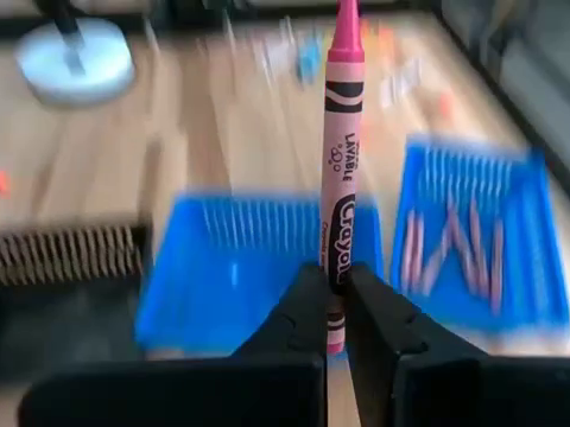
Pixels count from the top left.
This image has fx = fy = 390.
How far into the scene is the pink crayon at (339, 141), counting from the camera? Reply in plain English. The camera is separated from the pink crayon at (339, 141) by 8.6 cm.
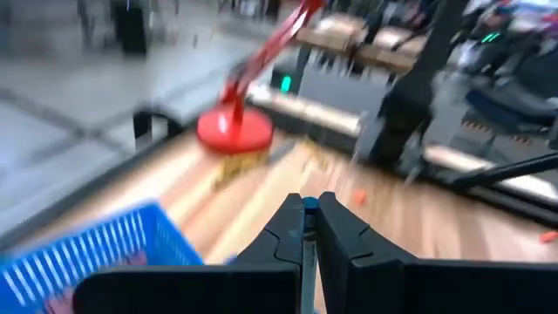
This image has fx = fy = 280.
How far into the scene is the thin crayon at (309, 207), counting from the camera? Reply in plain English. The camera is separated from the thin crayon at (309, 207) by 9.4 cm.
